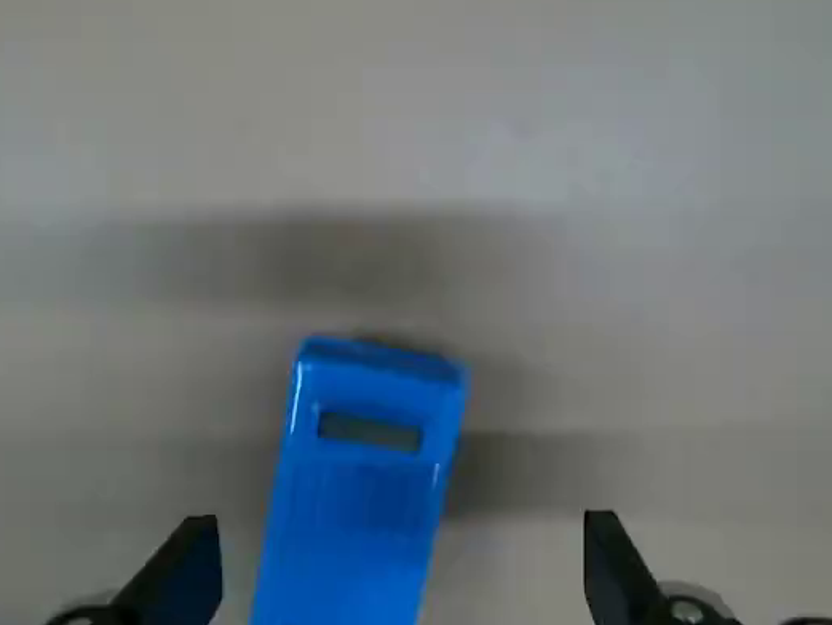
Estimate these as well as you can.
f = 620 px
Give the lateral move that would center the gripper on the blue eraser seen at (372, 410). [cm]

Maybe 1.1 cm left.

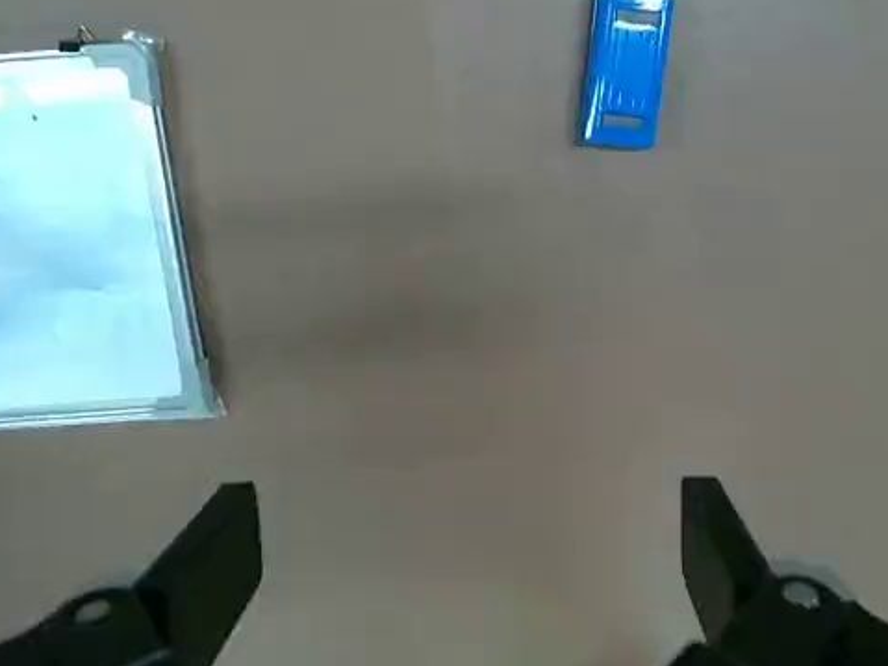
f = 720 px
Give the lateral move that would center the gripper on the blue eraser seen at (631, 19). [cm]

Maybe 8.7 cm right.

